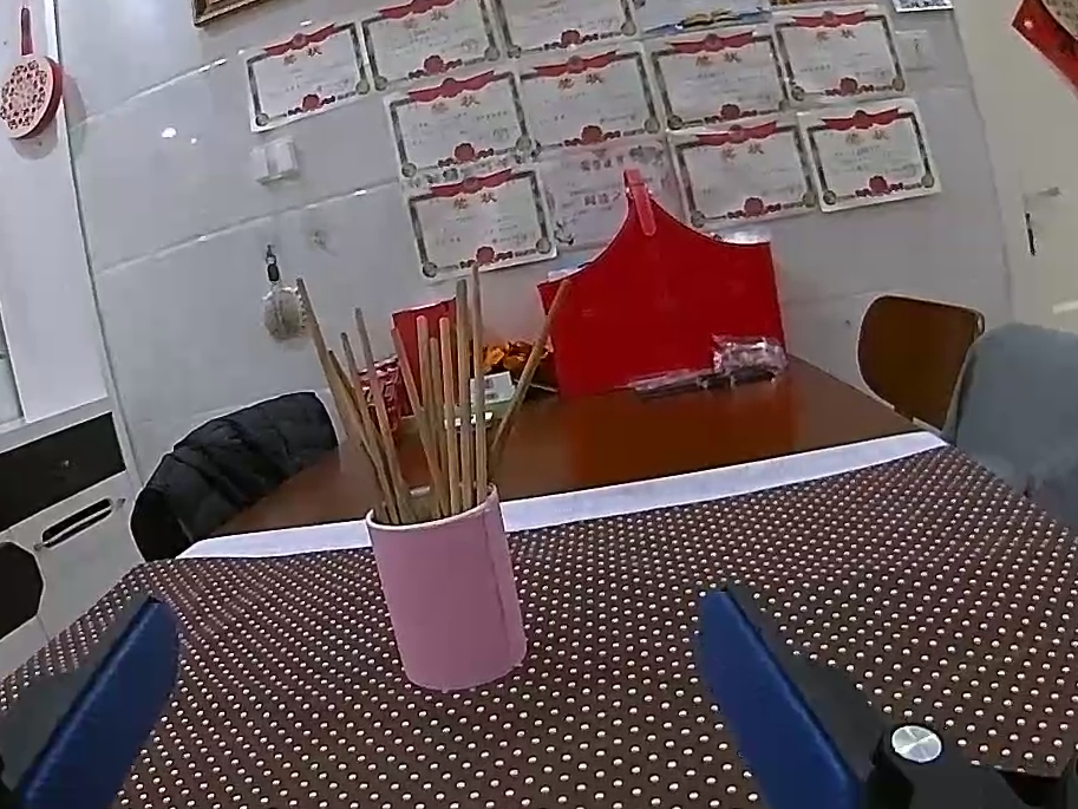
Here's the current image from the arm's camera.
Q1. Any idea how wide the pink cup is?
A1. 2.9 in

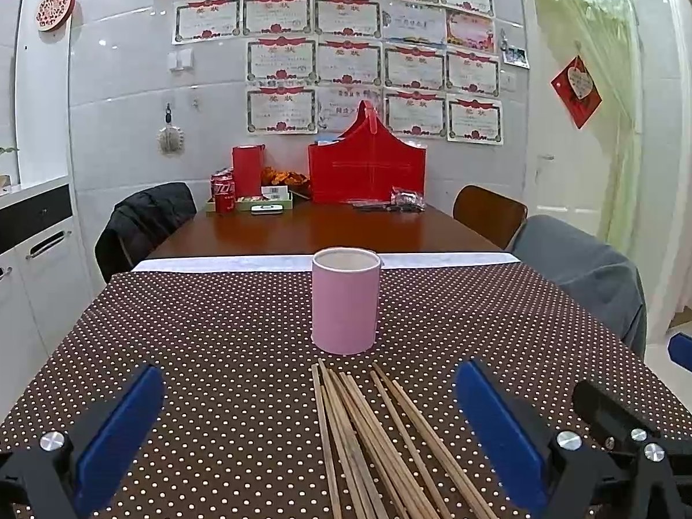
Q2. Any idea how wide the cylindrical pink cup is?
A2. 2.9 in

